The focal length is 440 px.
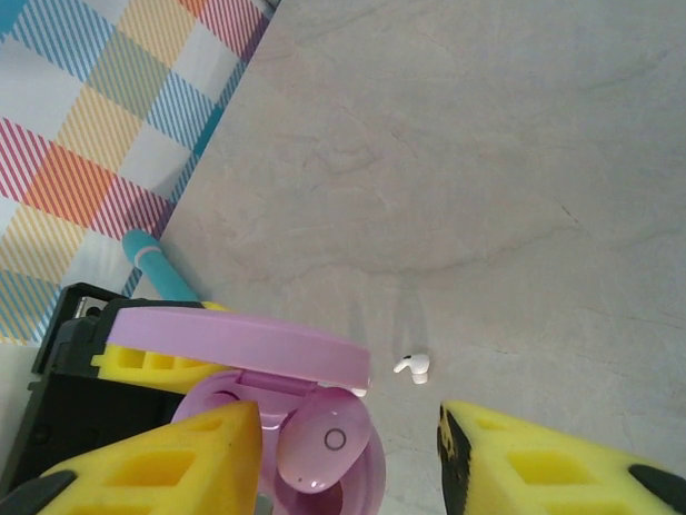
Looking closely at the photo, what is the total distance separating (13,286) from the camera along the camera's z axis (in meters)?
0.569

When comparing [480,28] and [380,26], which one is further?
[380,26]

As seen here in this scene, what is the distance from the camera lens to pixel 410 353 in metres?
0.357

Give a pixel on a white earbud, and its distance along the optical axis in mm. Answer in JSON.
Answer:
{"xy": [413, 367], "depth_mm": 338}

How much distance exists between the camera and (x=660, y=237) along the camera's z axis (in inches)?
11.20

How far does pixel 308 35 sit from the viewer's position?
60.1 cm

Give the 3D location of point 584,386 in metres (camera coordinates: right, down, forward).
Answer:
(0.156, 0.083, 0.280)

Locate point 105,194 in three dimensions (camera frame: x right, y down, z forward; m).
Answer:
(-0.341, -0.091, 0.621)

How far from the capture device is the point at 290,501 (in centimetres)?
9.8

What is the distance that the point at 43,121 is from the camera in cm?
54.7

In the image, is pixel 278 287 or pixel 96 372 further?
pixel 278 287

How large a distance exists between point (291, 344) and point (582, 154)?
0.332m

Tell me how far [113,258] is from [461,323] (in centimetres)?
54.0

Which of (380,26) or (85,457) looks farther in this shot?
(380,26)

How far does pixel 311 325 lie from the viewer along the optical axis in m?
0.424

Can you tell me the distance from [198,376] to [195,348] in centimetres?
5.1

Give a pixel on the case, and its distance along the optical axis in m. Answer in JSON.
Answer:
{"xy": [226, 340], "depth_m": 0.077}

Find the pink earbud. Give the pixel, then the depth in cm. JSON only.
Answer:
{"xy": [326, 441], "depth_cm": 9.2}

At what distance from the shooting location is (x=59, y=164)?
0.570m

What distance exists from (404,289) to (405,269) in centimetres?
1.8
